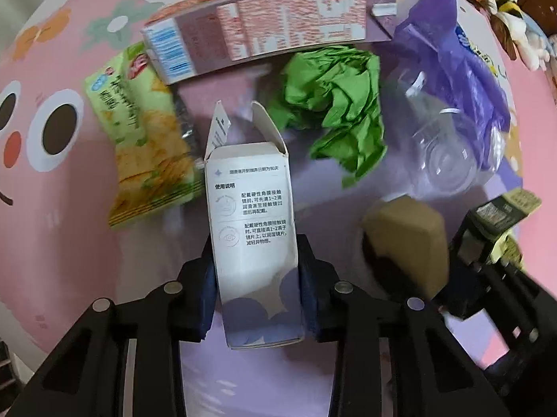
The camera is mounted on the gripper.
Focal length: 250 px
The camera sees the white carton at a depth of 95 mm.
To fit around the white carton, the fingers should spread 32 mm.
